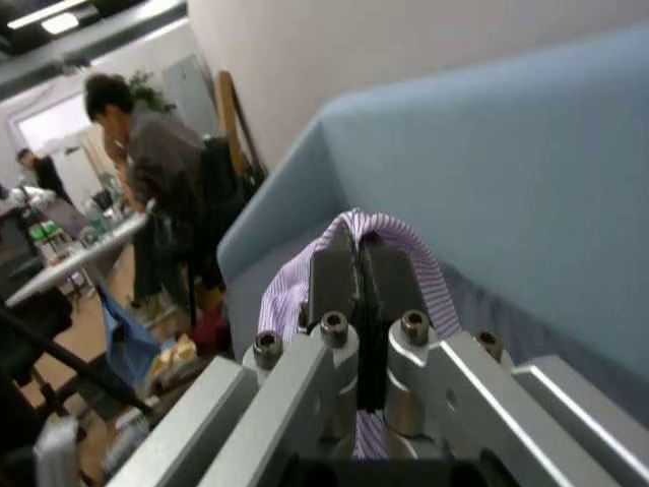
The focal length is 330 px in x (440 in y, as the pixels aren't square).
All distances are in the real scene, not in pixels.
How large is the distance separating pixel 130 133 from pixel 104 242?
0.40 meters

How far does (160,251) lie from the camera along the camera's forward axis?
1655 millimetres

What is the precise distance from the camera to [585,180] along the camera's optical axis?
524 mm

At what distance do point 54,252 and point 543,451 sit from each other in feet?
6.01

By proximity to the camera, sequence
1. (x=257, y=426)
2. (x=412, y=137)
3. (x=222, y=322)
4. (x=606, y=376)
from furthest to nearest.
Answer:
(x=222, y=322) → (x=412, y=137) → (x=606, y=376) → (x=257, y=426)

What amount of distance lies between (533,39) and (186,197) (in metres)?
1.46

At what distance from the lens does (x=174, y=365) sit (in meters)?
1.29

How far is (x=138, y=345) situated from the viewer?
1.45 meters

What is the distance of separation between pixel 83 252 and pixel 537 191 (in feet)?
5.27

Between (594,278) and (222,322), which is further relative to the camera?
(222,322)

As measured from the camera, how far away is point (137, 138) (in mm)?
1481

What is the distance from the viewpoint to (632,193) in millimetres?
468

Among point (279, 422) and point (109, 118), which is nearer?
point (279, 422)

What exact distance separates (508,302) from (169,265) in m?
1.60

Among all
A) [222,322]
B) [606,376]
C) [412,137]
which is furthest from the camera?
[222,322]

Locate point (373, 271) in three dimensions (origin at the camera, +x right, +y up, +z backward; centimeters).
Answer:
(1.7, -0.7, -11.4)

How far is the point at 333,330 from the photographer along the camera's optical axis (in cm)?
9.0

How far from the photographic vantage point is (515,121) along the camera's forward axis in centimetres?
60.0

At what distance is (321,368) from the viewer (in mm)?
78

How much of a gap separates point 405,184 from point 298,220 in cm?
52.2

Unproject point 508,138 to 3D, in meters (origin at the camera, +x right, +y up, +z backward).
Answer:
(0.349, 0.148, -0.624)

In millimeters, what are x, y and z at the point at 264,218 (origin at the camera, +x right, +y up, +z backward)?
(-237, 75, -1310)

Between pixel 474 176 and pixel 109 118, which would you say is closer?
pixel 474 176
